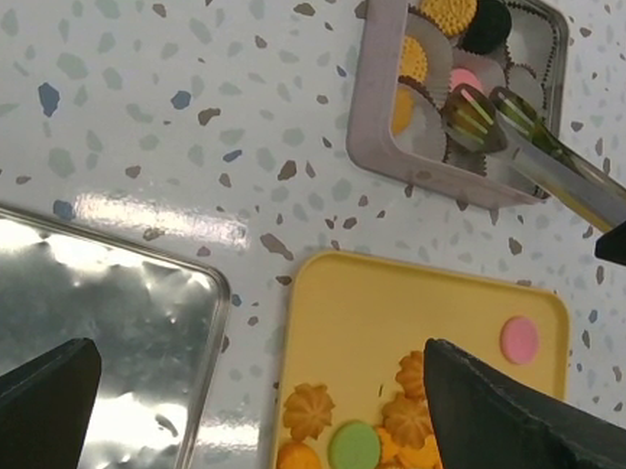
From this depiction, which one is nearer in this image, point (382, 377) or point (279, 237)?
point (279, 237)

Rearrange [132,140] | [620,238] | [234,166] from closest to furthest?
[620,238], [132,140], [234,166]

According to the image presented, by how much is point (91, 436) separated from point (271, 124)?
256mm

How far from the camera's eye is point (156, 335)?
1.244 feet

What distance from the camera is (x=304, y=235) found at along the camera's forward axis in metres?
0.442

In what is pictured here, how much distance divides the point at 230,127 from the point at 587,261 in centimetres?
40.7

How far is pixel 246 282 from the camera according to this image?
41.5 cm

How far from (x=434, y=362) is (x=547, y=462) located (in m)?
0.059

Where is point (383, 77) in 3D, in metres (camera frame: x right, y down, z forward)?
(0.054, -0.120, 0.438)

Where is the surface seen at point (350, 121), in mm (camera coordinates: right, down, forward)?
(30, -92, 466)

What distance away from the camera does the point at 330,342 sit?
44.2cm

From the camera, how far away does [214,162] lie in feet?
1.351

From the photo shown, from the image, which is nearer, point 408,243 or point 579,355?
point 408,243

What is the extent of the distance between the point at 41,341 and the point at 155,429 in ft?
0.315

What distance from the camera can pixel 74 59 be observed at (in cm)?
37.1

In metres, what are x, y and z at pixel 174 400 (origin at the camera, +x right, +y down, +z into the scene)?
(-0.096, 0.115, 0.381)

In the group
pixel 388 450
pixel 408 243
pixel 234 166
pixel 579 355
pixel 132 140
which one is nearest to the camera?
pixel 132 140

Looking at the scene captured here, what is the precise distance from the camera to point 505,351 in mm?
524

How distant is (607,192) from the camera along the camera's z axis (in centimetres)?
35.4

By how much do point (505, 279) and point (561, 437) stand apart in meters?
0.483

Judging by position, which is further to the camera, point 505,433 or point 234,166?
point 234,166

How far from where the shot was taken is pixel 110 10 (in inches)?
15.19

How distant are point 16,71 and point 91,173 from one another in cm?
7.8
